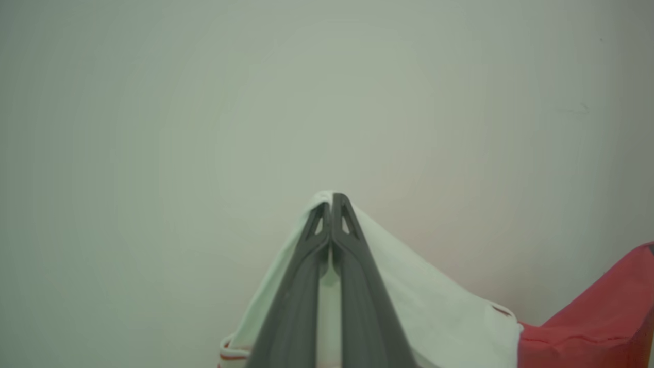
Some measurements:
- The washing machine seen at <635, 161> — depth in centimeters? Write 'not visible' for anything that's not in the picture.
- not visible
- Give me the depth of the plain pale wall seen at <203, 101>. (in centimeters)
Write 'not visible' for anything that's not in the picture.
- 28.4 cm.
- What's the depth to the spot at pixel <144, 322> in centimeters?
- 22.4 cm.
